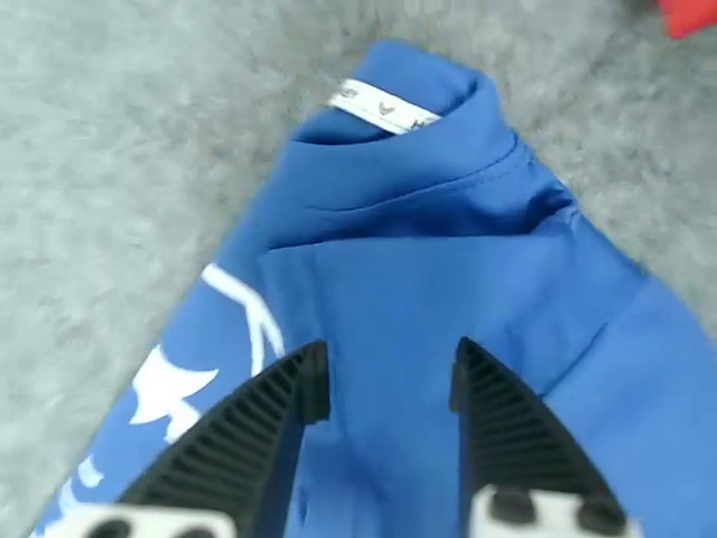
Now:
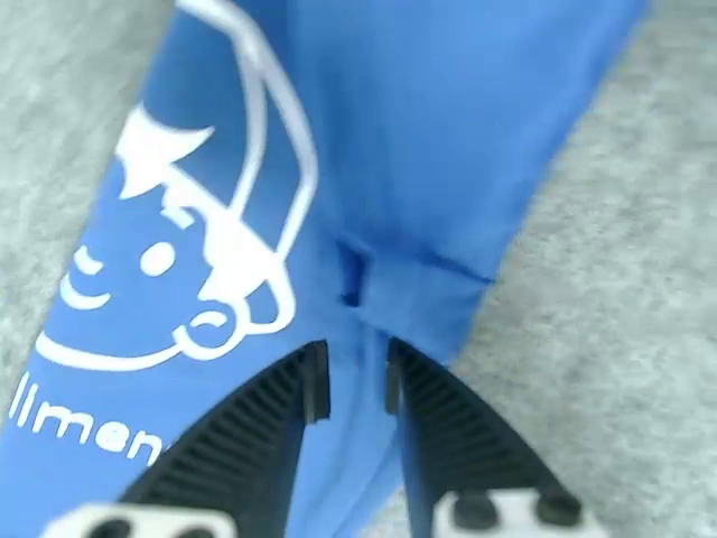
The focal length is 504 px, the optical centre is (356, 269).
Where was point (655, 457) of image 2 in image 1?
out of view
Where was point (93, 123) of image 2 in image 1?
[125, 343]
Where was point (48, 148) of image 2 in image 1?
[83, 359]
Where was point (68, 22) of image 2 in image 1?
[122, 262]
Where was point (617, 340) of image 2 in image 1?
out of view
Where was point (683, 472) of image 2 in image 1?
out of view
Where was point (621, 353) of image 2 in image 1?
out of view
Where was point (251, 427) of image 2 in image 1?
on the gripper
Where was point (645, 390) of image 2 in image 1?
out of view
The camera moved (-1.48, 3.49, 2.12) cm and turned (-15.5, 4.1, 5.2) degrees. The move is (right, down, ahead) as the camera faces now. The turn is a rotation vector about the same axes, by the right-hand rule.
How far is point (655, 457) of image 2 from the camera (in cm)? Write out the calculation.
In image 1: out of view, so can't triangulate
Depth by eye ≈ 20.0 cm
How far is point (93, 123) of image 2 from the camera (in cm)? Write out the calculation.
In image 1: (125, 343)
Lens distortion: small
With the camera's turn undone = (125, 343) rotated by (15.5, -4.1, -5.2) degrees = (84, 229)
Parallax in y = 229 − 123 = 106 px
Pixels from centre = 229 − 269 = -40 px
Depth = (focal length × move down − pixels from centre × move ahead) / parallax = (504 × 3.49 − (-40) × 2.12) / 106 = (1758.96 − (-84.8)) / 106 = 1843.76 / 106 = 17.4 cm
